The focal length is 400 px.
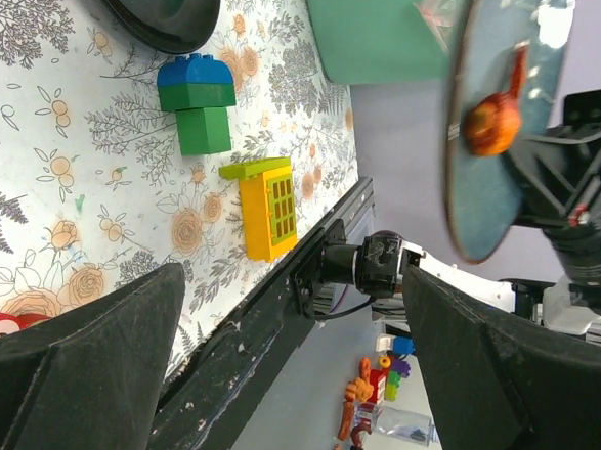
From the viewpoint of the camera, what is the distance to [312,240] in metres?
0.614

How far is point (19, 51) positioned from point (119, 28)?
7.9 cm

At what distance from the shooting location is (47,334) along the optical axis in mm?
80

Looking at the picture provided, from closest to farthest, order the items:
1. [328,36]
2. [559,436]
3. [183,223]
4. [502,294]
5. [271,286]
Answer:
[559,436], [183,223], [271,286], [328,36], [502,294]

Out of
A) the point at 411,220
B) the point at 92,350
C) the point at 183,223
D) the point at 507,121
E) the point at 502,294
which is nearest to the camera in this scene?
the point at 92,350

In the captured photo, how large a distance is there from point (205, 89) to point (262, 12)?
0.191m

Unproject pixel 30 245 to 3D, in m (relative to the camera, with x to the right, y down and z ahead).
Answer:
(-0.162, 0.013, 0.237)

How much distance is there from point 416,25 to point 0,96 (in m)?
0.461

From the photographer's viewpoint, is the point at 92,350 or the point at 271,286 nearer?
the point at 92,350

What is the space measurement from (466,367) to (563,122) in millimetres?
389

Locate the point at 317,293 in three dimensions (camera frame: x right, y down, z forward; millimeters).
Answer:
(27, 106, 624)

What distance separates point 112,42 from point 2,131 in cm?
10.4

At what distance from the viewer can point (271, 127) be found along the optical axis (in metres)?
0.489

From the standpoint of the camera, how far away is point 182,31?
1.071 feet

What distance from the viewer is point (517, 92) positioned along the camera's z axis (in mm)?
254

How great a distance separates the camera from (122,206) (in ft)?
0.973

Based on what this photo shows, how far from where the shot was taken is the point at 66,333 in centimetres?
8.1

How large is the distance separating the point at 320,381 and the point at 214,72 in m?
0.524

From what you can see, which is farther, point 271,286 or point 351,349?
point 351,349

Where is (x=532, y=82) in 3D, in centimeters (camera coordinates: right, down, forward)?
(16.8, -10.3, 28.9)

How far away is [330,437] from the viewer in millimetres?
720

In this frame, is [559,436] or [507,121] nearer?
[559,436]

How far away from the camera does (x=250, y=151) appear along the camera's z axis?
44.8 centimetres
